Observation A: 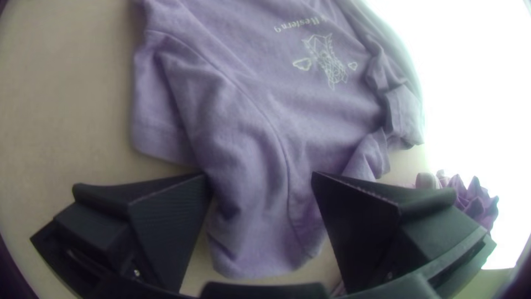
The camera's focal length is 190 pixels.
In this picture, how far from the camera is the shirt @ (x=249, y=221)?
~107 mm

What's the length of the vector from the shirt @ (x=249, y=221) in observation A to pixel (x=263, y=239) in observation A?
~22 mm

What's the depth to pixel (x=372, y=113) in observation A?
~188 mm

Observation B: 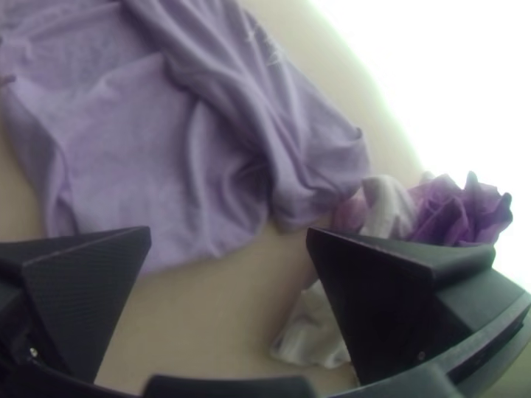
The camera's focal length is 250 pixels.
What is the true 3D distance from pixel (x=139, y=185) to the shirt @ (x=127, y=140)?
~43 mm

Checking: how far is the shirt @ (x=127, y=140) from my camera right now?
~196 mm

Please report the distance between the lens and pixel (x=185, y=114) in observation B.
~220 mm

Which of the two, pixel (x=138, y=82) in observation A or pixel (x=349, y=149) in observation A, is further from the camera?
pixel (x=349, y=149) in observation A

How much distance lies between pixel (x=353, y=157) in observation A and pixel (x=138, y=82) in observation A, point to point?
~183 mm

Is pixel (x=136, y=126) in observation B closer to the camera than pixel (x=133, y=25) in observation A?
no

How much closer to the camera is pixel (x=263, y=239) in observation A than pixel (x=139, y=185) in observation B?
85 mm

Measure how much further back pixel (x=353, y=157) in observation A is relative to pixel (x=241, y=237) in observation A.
~55 mm

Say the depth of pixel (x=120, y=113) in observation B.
~194 mm

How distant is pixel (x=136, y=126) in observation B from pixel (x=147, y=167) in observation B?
~40 mm

